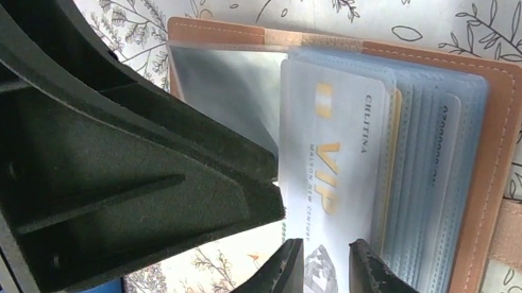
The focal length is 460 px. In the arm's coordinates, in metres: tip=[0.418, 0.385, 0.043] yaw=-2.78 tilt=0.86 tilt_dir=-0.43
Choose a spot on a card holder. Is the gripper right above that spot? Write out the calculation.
Card holder: pixel (509, 234)
Spot straight below the gripper: (349, 236)
Gap right in the image: about 0.047 m
Gap up in the image: about 0.006 m
Image right, in the arm's axes = (cos(yaw), sin(yaw)) = (cos(-2.78), sin(-2.78)) = (-0.935, -0.354)
Image up, in the arm's axes = (-sin(yaw), cos(yaw)) = (0.354, -0.935)
Move = gap right * image right + gap up * image up = 0.047 * (-0.935, -0.354) + 0.006 * (0.354, -0.935) = (-0.042, -0.022) m
Goal = tip + move = (0.418, 0.385) + (-0.042, -0.022) = (0.376, 0.363) m
Distance to move = sqrt((-0.042)^2 + (-0.022)^2) = 0.047 m
Lined up (within 0.02 m)? 0.047 >= 0.02, so no
